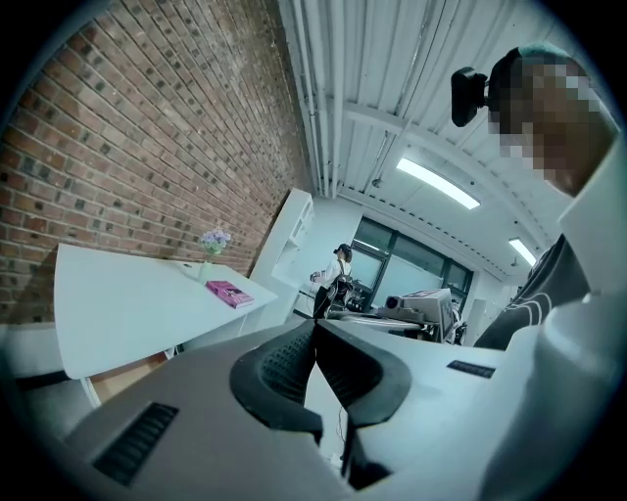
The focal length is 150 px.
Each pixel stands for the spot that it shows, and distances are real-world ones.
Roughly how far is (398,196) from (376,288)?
2117 millimetres

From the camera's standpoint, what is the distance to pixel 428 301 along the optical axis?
0.161 meters

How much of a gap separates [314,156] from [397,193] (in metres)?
1.800

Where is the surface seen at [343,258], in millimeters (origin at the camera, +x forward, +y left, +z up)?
(2243, -442, -162)

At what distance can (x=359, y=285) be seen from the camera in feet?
11.017

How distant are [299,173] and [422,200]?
7.854 feet

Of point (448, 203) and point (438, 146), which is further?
point (448, 203)

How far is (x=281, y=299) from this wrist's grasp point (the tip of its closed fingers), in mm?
1856

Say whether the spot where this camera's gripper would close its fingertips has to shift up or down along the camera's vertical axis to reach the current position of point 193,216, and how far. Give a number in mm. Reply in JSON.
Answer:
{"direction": "up", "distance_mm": 274}

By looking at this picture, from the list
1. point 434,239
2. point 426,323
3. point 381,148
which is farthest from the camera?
point 434,239

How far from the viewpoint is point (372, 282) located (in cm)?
335.9

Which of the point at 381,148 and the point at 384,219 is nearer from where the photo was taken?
the point at 381,148

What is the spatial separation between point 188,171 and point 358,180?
2.988 metres

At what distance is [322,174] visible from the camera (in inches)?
102.70

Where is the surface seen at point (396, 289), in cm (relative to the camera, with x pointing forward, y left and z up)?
(325.7, -198.0, -99.4)

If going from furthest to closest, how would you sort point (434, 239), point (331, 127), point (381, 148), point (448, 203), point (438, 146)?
1. point (434, 239)
2. point (448, 203)
3. point (381, 148)
4. point (331, 127)
5. point (438, 146)

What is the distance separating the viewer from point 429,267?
3288mm

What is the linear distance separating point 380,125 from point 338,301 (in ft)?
7.399

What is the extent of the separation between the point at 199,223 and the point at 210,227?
12.1 cm

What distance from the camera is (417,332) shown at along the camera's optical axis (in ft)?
0.458

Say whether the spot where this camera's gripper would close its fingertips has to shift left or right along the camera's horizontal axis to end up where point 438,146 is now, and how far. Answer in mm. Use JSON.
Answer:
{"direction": "right", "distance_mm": 1389}

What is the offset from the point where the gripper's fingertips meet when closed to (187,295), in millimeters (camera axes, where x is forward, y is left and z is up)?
(450, 614, -170)

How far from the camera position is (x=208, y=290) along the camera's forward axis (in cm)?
71.8

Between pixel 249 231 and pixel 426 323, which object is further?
pixel 249 231

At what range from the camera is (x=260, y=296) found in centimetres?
106.0

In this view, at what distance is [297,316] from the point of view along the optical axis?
2.979 meters

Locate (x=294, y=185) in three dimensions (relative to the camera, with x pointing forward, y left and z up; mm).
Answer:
(2219, 320, 998)
